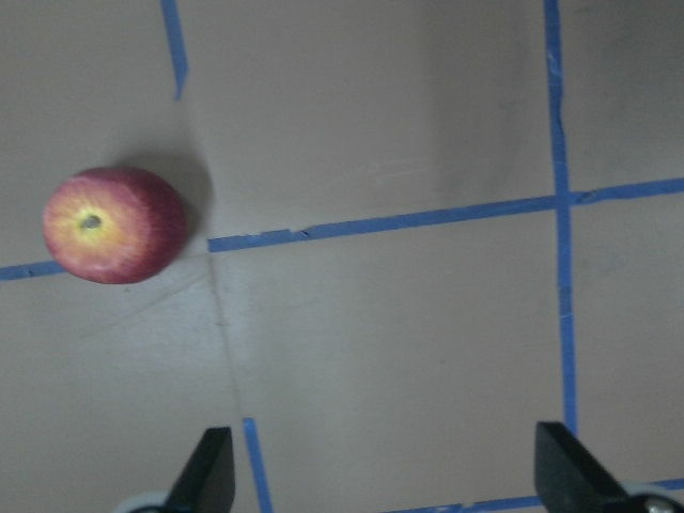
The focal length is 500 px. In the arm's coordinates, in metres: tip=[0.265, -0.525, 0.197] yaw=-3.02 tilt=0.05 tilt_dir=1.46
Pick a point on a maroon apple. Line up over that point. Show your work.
Maroon apple: pixel (114, 223)
Spot straight below the gripper: (364, 291)
Gap right in the image ≈ -0.145 m
Gap up in the image ≈ 0.059 m
Image right, in the arm's axes = (cos(yaw), sin(yaw)) = (cos(-3.02), sin(-3.02)) = (-0.993, -0.121)
Image up, in the arm's axes = (-sin(yaw), cos(yaw)) = (0.121, -0.993)
Move = gap right × image right + gap up × image up = -0.145 × (-0.993, -0.121) + 0.059 × (0.121, -0.993) = (0.151, -0.041) m
Goal = tip + move = (0.265, -0.525) + (0.151, -0.041) = (0.416, -0.566) m
Length of the move = √(0.151² + (-0.041)²) = 0.156 m
Already lined up (within 0.02 m)? 0.156 ≥ 0.02, so no
